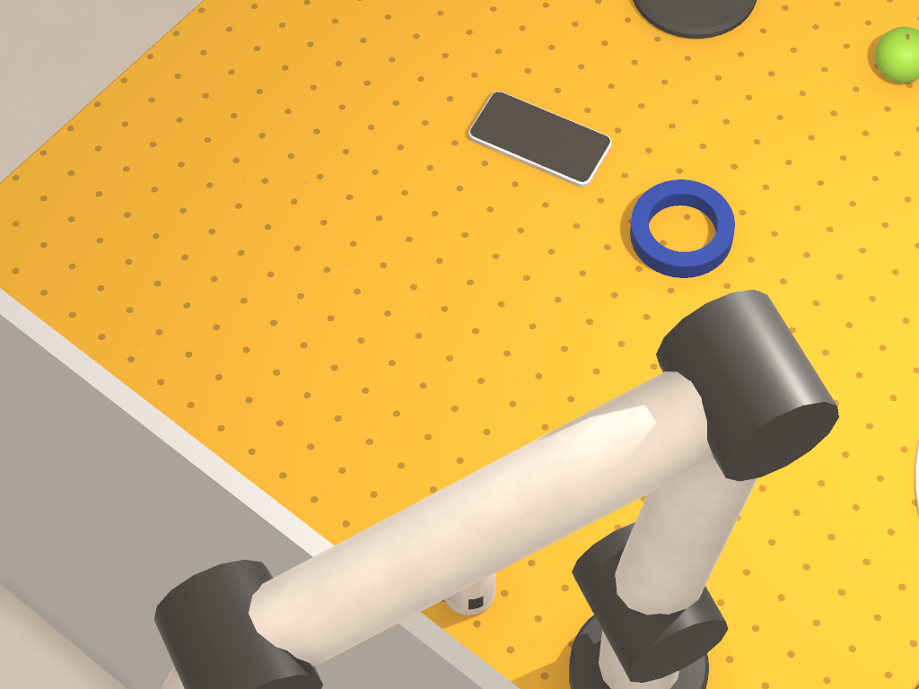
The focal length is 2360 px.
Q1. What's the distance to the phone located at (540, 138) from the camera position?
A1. 2.66 metres

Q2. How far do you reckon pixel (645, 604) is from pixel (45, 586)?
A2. 1.03 metres

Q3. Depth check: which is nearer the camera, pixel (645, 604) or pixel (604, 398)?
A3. Pixel (645, 604)

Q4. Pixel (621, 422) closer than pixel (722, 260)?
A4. Yes

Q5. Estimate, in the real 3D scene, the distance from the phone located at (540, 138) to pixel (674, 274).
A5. 0.23 metres

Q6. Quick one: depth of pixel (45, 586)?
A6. 2.90 metres

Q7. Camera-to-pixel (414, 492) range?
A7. 2.45 metres

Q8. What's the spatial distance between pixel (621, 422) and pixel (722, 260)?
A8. 0.75 metres

